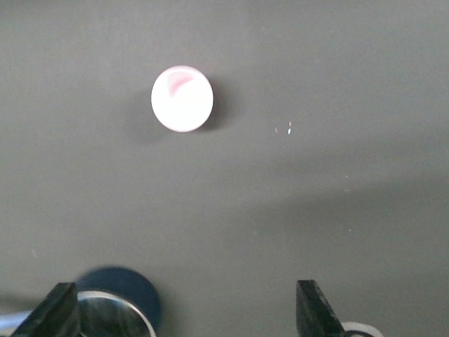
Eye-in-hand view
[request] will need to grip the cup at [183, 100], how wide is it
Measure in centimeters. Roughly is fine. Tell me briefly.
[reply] The span of the cup at [183, 100] from edge to edge is 8 centimeters.
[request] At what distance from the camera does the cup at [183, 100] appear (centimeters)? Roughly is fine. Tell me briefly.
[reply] Seen from the camera, the cup at [183, 100] lies at a depth of 49 centimeters.
